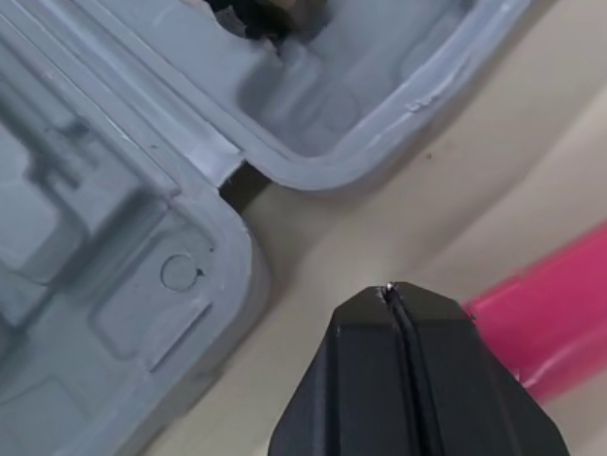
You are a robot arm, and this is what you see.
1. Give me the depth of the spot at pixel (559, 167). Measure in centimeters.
The distance from the camera to the spot at pixel (559, 167) is 11.0 centimeters.
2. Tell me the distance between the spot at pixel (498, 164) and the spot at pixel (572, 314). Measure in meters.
The segment joining the spot at pixel (498, 164) and the spot at pixel (572, 314) has a length of 0.034 meters.
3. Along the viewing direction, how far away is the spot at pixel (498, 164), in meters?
Looking through the camera, the spot at pixel (498, 164) is about 0.114 meters away.
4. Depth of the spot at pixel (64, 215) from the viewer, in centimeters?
From the lens, the spot at pixel (64, 215) is about 11.9 centimeters away.
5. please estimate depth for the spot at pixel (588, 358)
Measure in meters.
The distance from the camera to the spot at pixel (588, 358) is 0.092 meters.
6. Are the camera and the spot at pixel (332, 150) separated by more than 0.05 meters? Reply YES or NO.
YES.
